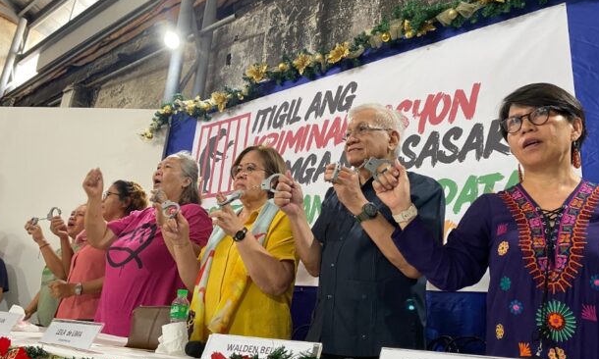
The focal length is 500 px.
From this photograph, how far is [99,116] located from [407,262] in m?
3.29

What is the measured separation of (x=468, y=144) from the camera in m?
1.87

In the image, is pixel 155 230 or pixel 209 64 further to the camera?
pixel 209 64

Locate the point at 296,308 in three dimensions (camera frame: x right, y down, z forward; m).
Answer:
(-0.02, 0.58, 2.24)

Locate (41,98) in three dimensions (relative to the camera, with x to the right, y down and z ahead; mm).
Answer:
(-3741, -1176, 7238)

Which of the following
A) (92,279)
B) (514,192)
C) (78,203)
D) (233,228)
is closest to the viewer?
(514,192)

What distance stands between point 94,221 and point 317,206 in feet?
3.26

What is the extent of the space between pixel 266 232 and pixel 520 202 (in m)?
0.77

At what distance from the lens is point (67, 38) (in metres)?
6.67

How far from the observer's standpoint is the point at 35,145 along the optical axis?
3.93 metres

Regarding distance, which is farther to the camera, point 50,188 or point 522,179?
point 50,188

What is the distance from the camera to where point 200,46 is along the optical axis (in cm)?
447

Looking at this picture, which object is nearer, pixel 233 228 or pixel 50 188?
pixel 233 228

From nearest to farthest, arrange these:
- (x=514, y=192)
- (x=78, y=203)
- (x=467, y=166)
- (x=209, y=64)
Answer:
(x=514, y=192), (x=467, y=166), (x=78, y=203), (x=209, y=64)

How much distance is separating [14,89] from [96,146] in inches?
190

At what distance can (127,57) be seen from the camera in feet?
18.8

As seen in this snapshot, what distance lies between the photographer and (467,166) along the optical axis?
1854 millimetres

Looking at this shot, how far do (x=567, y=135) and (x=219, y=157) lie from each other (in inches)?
86.2

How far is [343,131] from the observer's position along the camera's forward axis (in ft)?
7.64

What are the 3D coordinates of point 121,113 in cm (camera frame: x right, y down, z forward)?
(-138, -51, 386)

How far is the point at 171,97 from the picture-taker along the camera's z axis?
13.0 ft

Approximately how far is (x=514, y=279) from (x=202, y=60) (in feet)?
12.5

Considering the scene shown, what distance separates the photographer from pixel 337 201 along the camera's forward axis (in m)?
1.60
